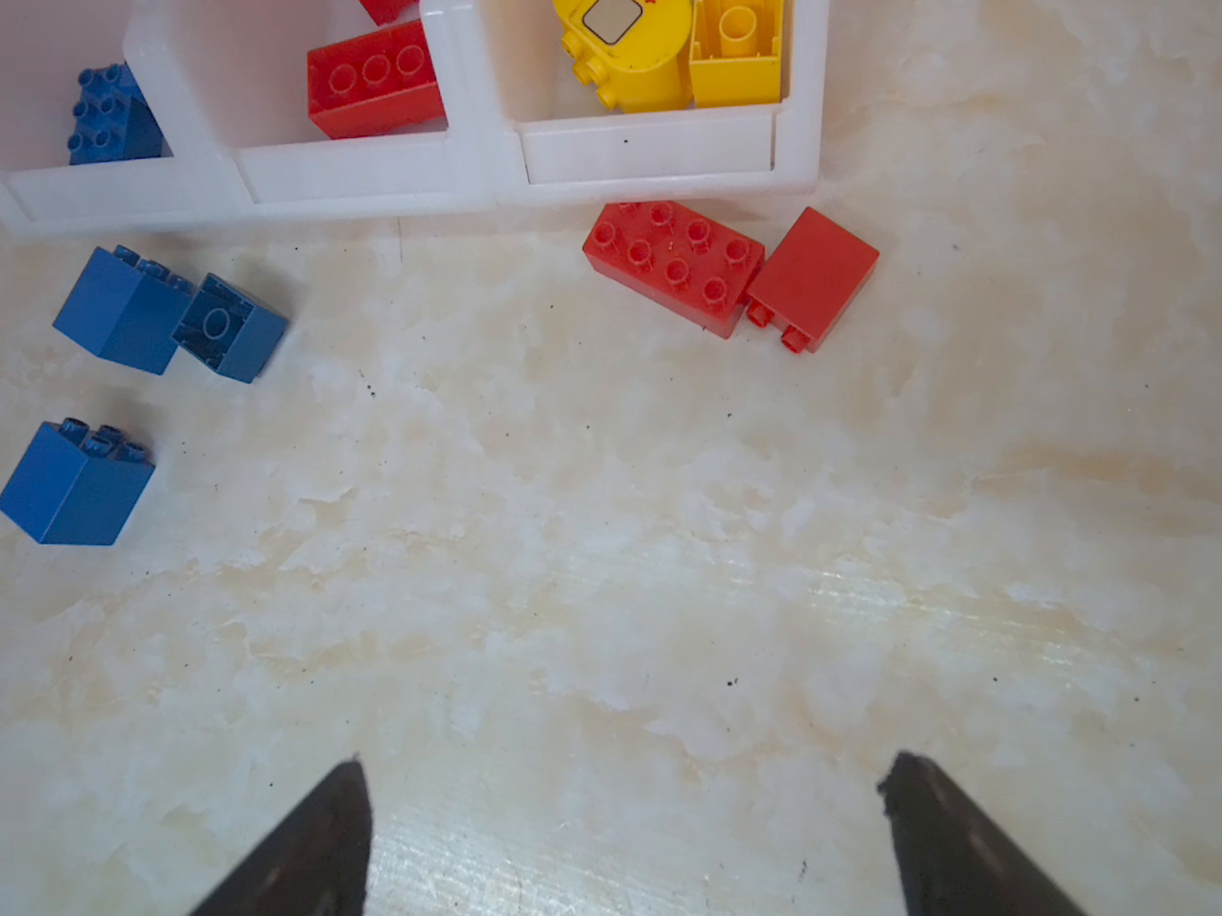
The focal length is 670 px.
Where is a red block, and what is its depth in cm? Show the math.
Pixel: (662, 251)
Edge pixels: (599, 219), (743, 291)
Size in the image = √((743 − 599)² + (291 − 219)²) = 161 px
True size ≈ 6.1 cm
Depth = focal length × true size ÷ size in the image = 670 × 6.1 ÷ 161 = 25.4 cm
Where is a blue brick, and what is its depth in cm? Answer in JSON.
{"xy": [79, 478], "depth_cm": 27.6}
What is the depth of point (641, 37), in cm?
25.2
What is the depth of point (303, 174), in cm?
26.7
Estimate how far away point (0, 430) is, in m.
0.329
